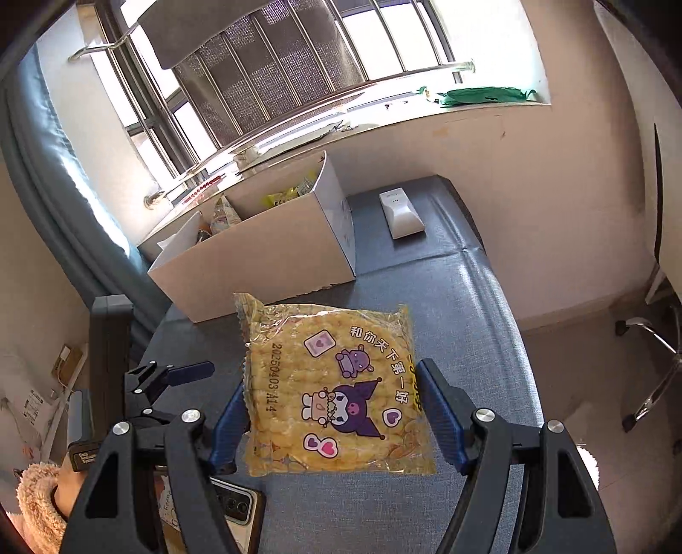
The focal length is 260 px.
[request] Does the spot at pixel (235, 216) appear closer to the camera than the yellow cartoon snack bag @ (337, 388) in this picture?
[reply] No
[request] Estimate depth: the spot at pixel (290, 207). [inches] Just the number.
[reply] 9.7
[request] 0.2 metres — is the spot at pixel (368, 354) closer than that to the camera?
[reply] Yes
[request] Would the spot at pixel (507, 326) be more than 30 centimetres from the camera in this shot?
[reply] No
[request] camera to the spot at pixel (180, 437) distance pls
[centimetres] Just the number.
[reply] 6.1
